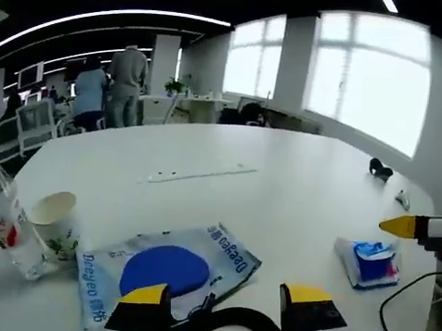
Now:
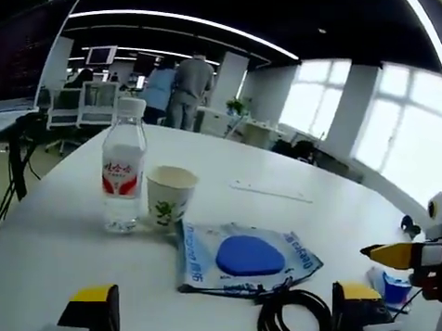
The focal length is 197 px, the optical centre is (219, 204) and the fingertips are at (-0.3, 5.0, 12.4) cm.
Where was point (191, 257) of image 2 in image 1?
[91, 294]
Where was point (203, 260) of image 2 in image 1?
[106, 294]
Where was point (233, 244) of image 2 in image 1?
[139, 263]
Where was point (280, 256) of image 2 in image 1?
[203, 263]
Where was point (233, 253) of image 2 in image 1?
[139, 276]
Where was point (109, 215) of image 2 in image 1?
[16, 265]
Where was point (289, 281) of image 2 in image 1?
[209, 301]
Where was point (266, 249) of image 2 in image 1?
[182, 258]
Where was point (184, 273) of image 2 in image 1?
[83, 315]
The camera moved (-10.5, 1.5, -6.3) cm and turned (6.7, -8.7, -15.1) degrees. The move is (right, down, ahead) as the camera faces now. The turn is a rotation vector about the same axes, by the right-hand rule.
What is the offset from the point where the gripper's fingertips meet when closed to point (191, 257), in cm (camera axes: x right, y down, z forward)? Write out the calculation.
Same point in image 1: (91, 294)
Lens distortion: too large to triangulate
Depth ≈ 24.4 cm
Right of the camera ≈ -3.5 cm
Down from the camera ≈ 6.9 cm
From the fingertips = (right, down, depth) - fingertips = (-3.5, 6.9, 24.4) - (-0.3, 5.0, 12.4) = (-3.2, 1.9, 12.0) cm
Would closing now pinch that exact spot? no
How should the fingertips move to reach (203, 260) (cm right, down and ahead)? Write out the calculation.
Same point in image 1: (106, 294)
Lens distortion: too large to triangulate
Depth ≈ 25.0 cm
Right of the camera ≈ -2.0 cm
Down from the camera ≈ 7.5 cm
From the fingertips = (right, down, depth) - fingertips = (-2.0, 7.5, 25.0) - (-0.3, 5.0, 12.4) = (-1.7, 2.5, 12.6) cm
Would closing now pinch that exact spot? no
